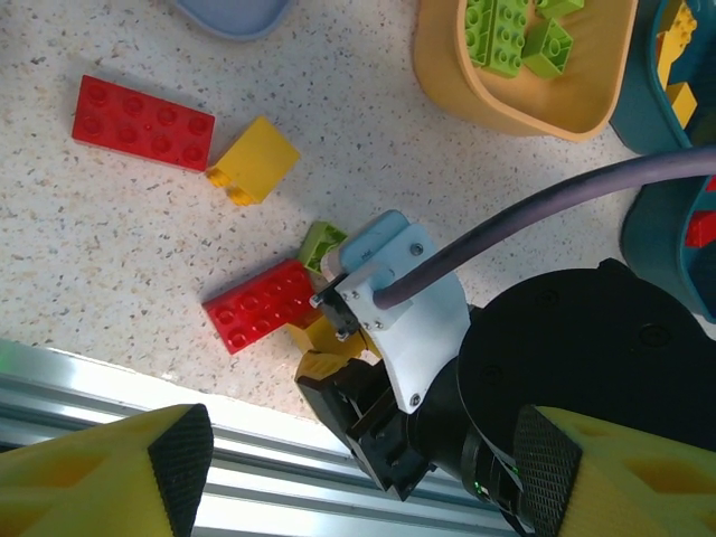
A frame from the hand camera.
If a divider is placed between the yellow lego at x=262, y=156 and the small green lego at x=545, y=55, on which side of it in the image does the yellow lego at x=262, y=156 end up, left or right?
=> left
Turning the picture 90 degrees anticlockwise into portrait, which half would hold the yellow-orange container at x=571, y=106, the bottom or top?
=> top
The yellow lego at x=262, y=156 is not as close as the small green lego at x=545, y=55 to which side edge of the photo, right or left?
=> right
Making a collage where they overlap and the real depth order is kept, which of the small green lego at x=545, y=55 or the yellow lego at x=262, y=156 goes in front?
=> the yellow lego
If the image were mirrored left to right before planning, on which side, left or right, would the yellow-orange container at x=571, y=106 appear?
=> left
